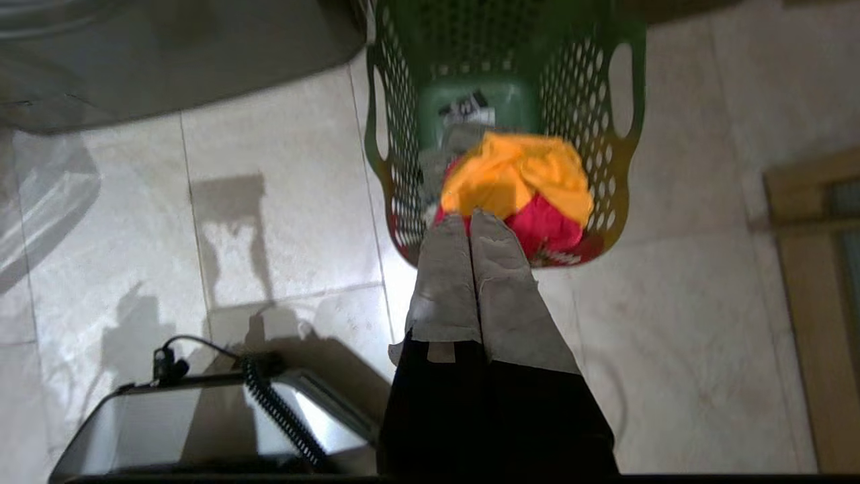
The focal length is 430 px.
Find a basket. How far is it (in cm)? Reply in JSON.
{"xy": [521, 49], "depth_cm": 72.3}
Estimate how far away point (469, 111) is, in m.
0.819
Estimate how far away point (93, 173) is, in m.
0.838
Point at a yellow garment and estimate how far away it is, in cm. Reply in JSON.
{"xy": [518, 165], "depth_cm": 59.6}
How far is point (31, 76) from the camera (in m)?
0.633
